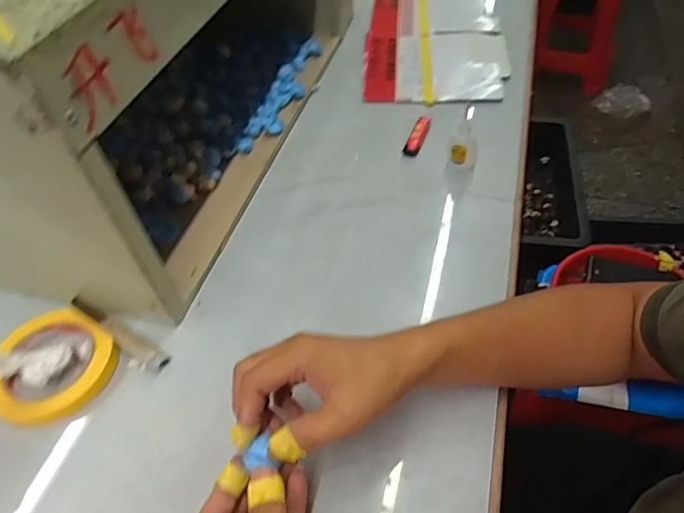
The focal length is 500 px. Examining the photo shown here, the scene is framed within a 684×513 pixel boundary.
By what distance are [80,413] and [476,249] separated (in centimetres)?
41.9

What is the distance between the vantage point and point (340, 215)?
1.986ft

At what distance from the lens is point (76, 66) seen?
34.3cm

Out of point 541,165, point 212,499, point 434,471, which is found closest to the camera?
point 212,499

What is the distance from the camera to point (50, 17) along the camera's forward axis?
0.328 m

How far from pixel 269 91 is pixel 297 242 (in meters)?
0.260

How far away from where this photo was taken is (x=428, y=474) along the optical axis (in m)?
0.398

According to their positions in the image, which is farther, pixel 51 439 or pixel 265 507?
pixel 51 439

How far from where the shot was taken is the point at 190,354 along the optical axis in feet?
1.607

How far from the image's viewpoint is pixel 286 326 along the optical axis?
0.515m

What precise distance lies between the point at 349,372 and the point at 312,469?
0.108 m

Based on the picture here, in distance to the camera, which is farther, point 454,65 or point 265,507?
point 454,65

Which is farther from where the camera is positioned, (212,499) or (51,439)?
(51,439)

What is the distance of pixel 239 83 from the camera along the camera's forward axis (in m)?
0.755

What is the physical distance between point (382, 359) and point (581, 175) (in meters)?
1.460

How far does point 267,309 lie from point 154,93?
0.364 meters

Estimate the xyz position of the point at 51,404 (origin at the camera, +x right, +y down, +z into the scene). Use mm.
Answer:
(-251, 130, 460)

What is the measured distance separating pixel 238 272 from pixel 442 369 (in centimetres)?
24.7

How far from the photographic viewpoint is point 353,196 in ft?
2.023

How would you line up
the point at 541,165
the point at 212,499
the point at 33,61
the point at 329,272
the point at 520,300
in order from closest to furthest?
the point at 33,61
the point at 212,499
the point at 520,300
the point at 329,272
the point at 541,165

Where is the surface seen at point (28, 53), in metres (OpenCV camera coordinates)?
(-0.180, -0.117, 0.310)

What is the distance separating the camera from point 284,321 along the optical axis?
51.8cm

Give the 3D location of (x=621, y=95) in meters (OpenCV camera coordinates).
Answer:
(0.998, -0.575, 1.717)
